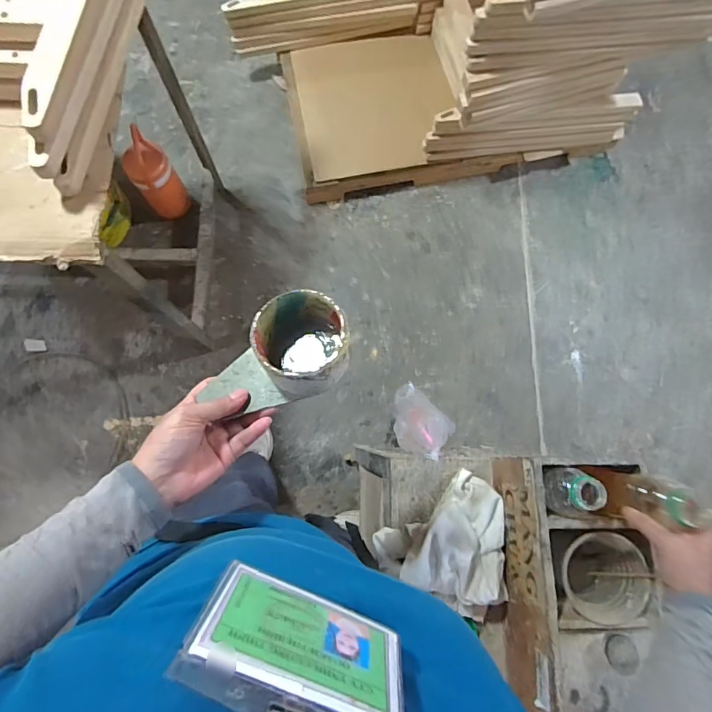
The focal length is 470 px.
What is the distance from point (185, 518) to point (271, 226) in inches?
45.70

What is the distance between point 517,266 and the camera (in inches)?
58.02

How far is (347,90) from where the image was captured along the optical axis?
158.3cm

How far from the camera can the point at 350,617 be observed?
9.75 inches

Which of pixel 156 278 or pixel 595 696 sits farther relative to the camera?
pixel 156 278

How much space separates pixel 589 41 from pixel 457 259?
60.5 centimetres

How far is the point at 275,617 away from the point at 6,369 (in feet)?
4.983

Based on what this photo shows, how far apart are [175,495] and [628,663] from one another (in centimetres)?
58.2

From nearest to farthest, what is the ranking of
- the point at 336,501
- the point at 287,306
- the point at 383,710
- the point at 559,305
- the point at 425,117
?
1. the point at 383,710
2. the point at 287,306
3. the point at 336,501
4. the point at 559,305
5. the point at 425,117

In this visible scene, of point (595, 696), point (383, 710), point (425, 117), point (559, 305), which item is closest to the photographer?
point (383, 710)

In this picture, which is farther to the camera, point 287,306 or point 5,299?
point 5,299

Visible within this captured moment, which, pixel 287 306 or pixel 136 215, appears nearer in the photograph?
pixel 287 306

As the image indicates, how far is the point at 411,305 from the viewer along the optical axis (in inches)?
56.60

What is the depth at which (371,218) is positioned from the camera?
4.939ft

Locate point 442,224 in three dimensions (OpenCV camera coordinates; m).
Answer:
(0.273, -0.419, 1.500)

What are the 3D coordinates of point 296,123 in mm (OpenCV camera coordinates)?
(-185, -714, 1434)

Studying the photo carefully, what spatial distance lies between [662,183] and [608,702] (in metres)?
1.543

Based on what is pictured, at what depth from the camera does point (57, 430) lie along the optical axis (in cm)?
133.9

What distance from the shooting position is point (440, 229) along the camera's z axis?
4.905ft

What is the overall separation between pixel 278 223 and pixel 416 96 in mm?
732

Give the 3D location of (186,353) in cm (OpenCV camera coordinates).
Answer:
(-52.1, -0.6, 140.7)

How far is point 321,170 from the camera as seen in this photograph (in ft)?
4.601

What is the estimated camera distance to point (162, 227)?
158.9 cm
